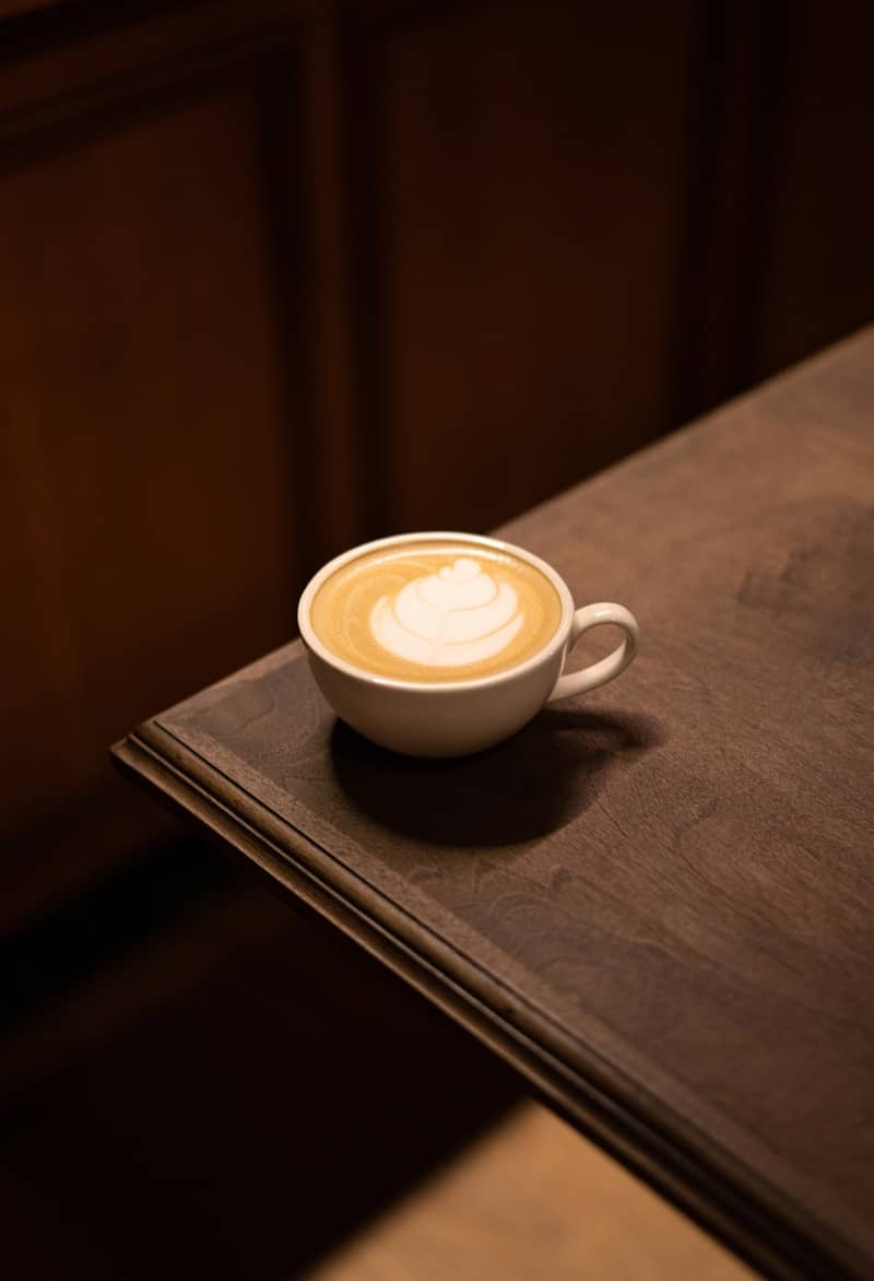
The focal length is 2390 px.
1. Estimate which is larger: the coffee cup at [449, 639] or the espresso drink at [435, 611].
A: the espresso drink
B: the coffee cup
B
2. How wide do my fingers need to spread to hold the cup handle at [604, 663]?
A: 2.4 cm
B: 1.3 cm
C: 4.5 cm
A
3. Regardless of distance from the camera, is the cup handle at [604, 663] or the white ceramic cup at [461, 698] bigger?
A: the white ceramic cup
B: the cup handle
A
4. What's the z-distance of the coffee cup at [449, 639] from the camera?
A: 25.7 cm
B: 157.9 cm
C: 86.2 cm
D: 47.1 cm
C
